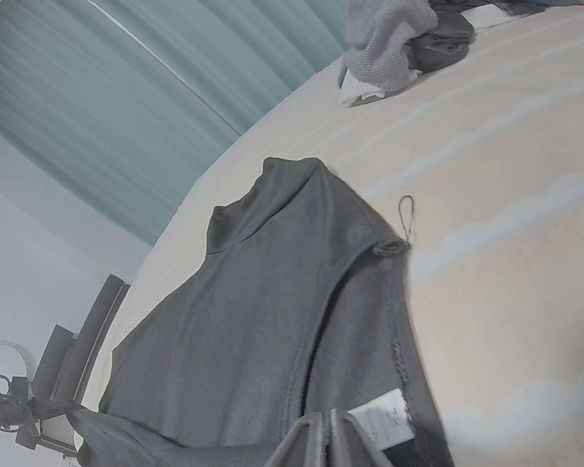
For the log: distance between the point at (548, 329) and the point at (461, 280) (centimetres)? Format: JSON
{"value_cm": 4.1}
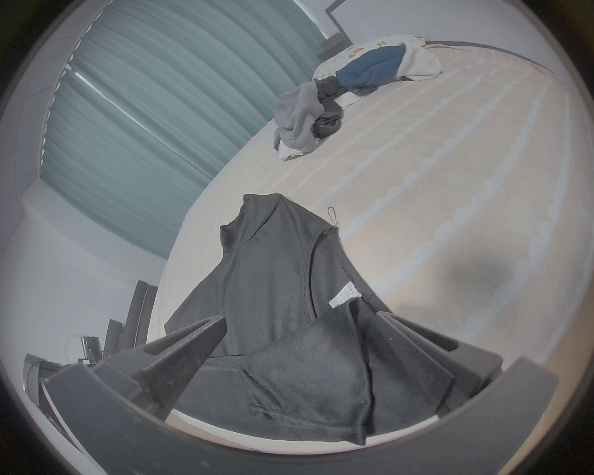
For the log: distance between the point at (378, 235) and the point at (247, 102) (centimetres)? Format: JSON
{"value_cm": 153.5}
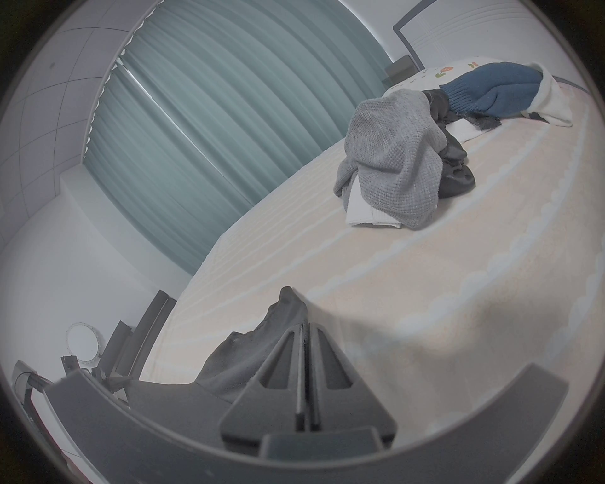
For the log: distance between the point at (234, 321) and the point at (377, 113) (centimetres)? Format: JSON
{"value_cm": 38.4}
